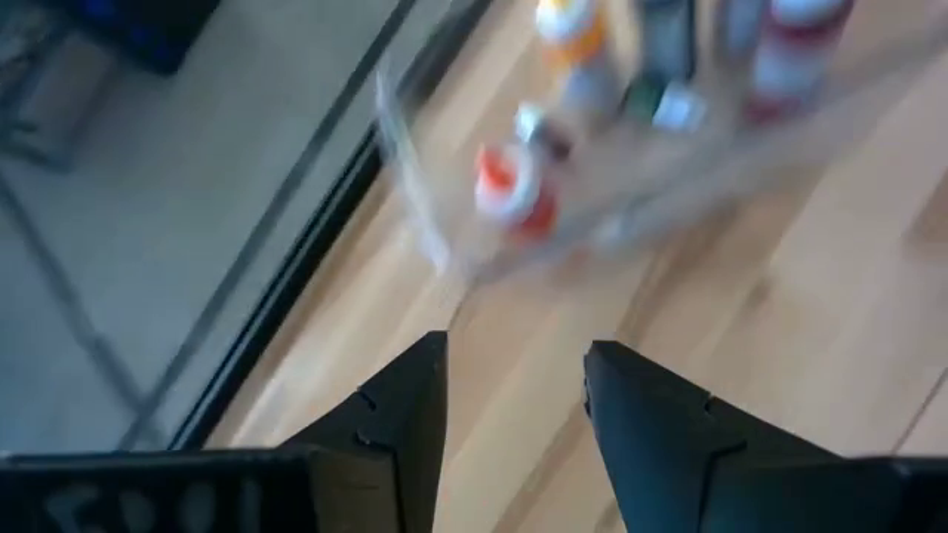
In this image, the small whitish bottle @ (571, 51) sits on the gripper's right.
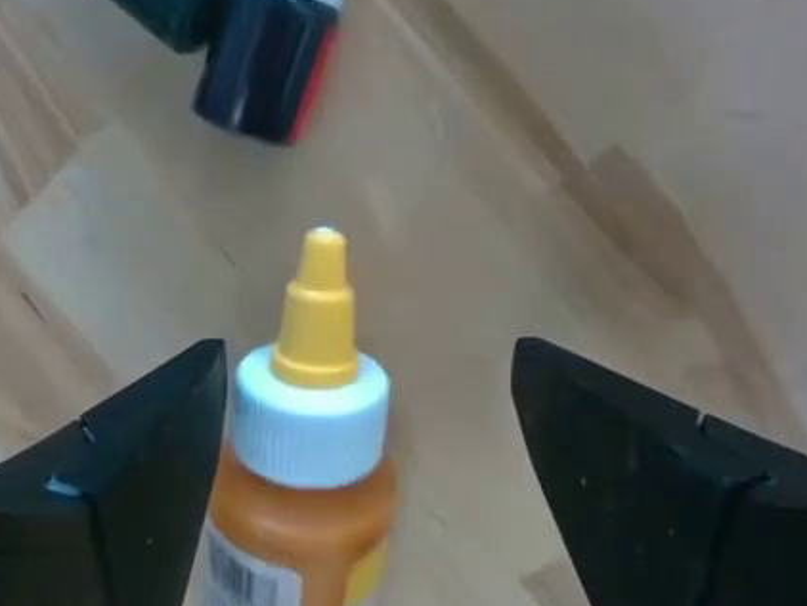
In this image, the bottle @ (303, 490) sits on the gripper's left.
